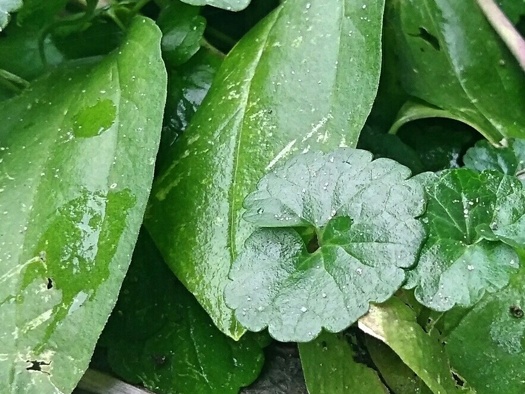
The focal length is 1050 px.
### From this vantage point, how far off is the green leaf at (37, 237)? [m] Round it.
0.14 m

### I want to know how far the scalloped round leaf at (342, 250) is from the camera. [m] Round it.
0.12 m

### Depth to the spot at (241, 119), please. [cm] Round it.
14 cm

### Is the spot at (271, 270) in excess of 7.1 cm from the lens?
yes

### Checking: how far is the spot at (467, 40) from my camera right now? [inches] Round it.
6 in

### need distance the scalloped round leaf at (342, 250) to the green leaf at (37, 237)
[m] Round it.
0.04 m

